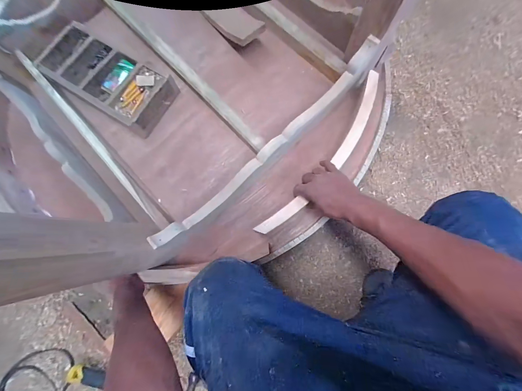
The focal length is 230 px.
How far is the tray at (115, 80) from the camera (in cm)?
65.3
